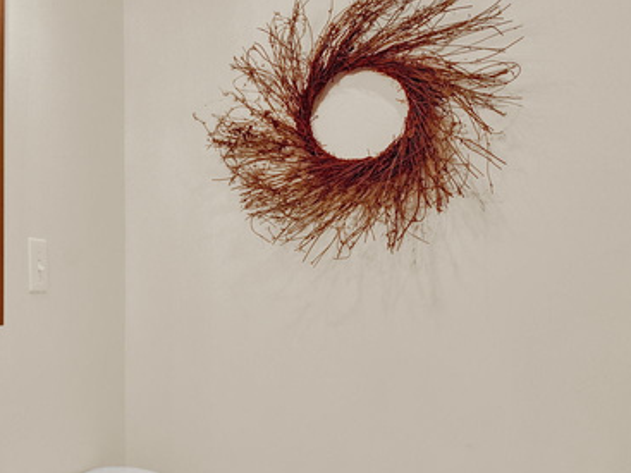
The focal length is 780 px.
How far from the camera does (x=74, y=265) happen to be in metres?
1.68

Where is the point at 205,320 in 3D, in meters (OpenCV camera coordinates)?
(-0.27, 0.21, 1.88)

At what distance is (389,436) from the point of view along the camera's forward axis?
1778mm

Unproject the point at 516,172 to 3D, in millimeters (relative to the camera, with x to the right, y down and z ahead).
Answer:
(392, -122, 1777)

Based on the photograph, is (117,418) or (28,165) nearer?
(28,165)

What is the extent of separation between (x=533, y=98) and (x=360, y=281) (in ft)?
1.66

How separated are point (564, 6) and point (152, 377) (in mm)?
1204

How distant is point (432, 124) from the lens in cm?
180

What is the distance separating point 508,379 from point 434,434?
0.63 feet

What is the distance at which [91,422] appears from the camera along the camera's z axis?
173cm

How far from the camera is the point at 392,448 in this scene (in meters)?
1.77

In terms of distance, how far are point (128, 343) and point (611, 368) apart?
3.49 feet

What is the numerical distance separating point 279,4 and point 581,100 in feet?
2.24

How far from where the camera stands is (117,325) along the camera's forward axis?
1.88 meters

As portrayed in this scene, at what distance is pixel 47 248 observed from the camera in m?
1.57

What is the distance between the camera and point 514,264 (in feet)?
5.79

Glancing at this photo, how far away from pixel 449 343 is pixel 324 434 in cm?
34

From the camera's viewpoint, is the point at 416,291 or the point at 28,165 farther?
the point at 416,291

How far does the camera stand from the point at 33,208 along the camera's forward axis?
5.01ft

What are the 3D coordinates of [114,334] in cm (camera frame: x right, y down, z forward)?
(-50, 24, 186)
